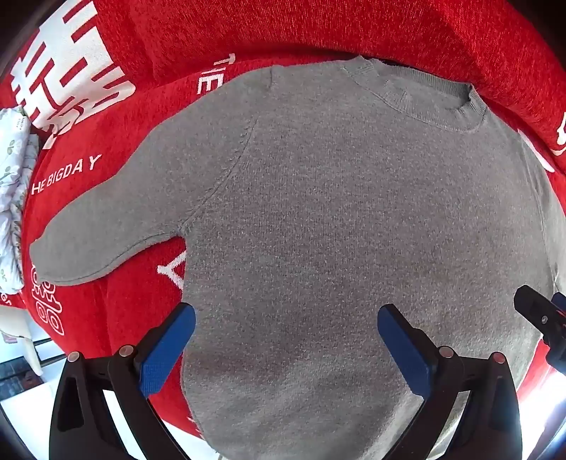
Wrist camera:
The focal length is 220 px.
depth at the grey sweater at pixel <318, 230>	12.4 centimeters
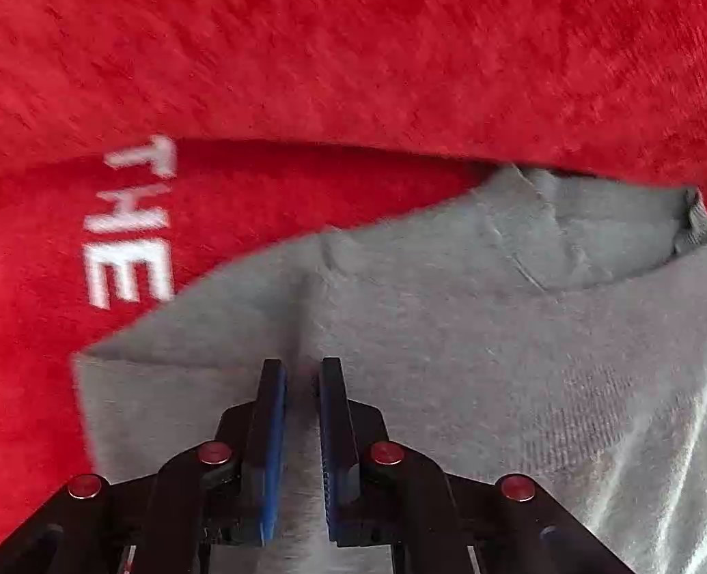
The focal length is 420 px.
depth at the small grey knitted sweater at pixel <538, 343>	16.1 centimeters
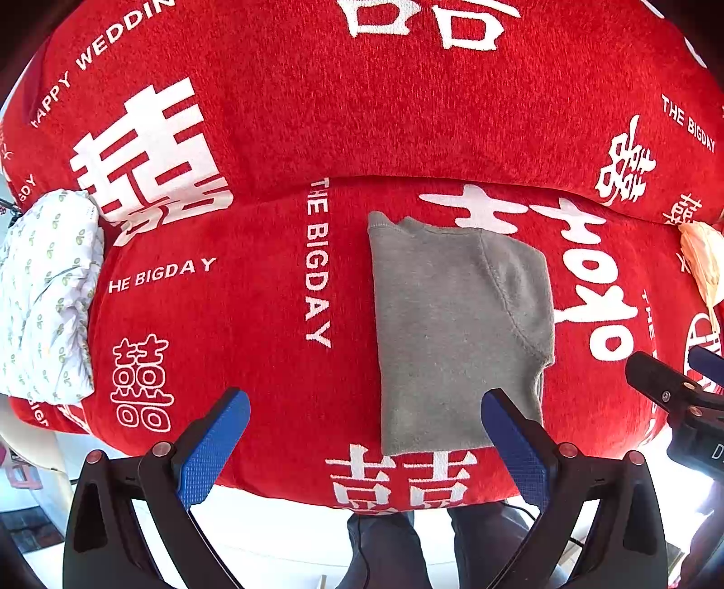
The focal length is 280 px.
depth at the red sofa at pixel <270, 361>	36.9 centimeters
